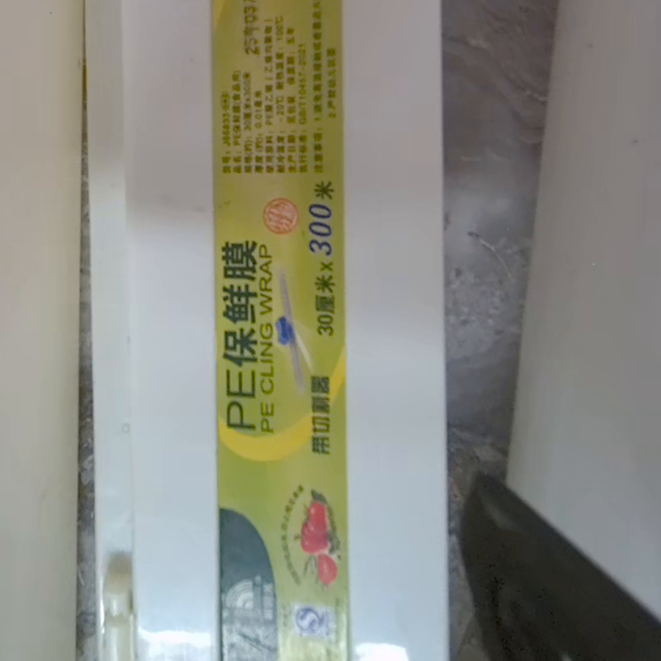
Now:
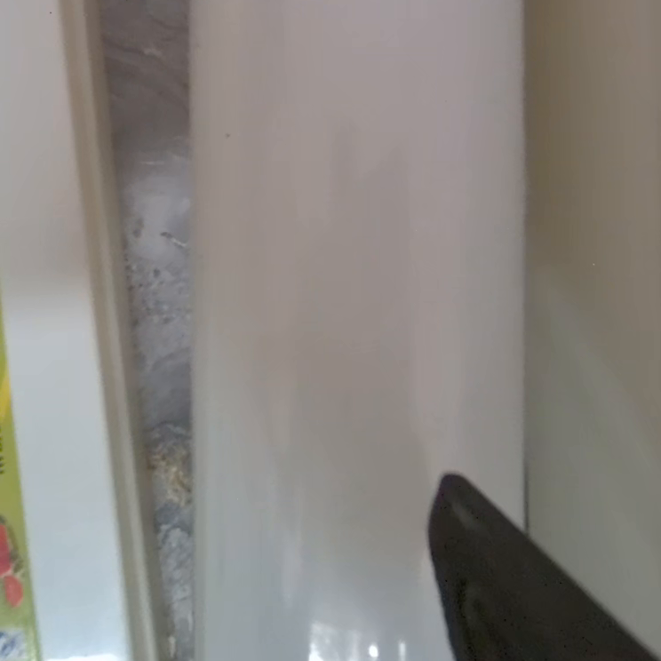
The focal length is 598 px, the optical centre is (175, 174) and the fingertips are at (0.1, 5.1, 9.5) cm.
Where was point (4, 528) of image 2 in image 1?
[324, 507]
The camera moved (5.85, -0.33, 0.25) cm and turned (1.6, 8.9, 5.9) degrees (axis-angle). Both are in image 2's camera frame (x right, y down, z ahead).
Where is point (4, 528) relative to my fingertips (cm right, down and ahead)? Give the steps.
In image 1: (324, 507)
Lens distortion: small
Corrected for the turn = (324, 507) rotated by (-1.6, -8.9, -5.9) degrees = (263, 506)
Parallax in x = 263 - 4 = 259 px
Pixels from centre = 263 - 175 = 88 px
Depth = (focal length * move right - pixels from centre * move ahead) / parallax = (598 * 5.85 - 88 * 0.25) / 259 = (3498.3 - 22) / 259 = 3476.3 / 259 = 13.4 cm
Right of the camera ~ -3.8 cm
Down from the camera ~ 7.4 cm
From the fingertips = (right, down, depth) - fingertips = (-3.8, 7.4, 13.4) - (0.1, 5.1, 9.5) = (-3.9, 2.3, 3.9) cm
Would closing now pinch that exact spot? no
